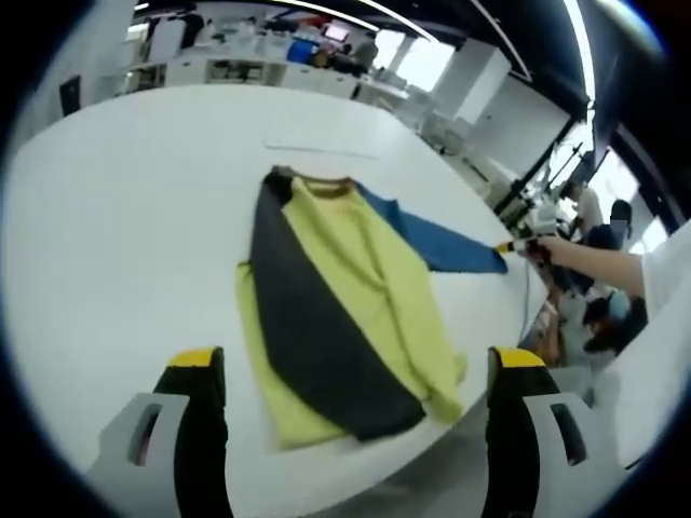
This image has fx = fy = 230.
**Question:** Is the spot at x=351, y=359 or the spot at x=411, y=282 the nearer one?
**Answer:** the spot at x=351, y=359

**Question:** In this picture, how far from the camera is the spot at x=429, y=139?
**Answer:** 334 centimeters

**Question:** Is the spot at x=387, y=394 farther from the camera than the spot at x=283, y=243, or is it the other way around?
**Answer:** the spot at x=283, y=243

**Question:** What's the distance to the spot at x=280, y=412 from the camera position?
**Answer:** 16 centimeters

